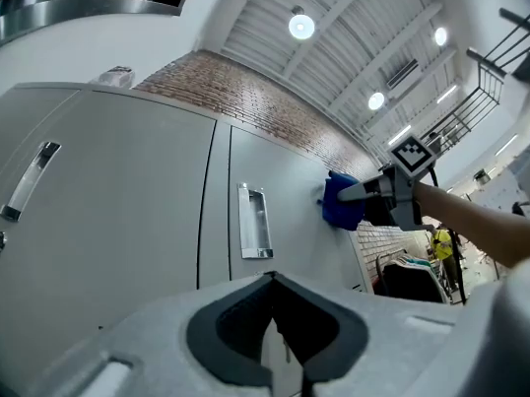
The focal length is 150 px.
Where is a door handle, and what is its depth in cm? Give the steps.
Pixel: (252, 221)
Edge pixels: (239, 221), (267, 220)
Span in pixels = √((267 - 239)² + (221 - 220)²) = 28 px
Physical span ≈ 3.8 cm
Depth = focal length · physical span / span in pixels = 150 · 3.8 / 28 = 20.4 cm
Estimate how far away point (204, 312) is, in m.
0.054
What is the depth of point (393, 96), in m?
3.329
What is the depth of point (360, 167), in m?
2.642
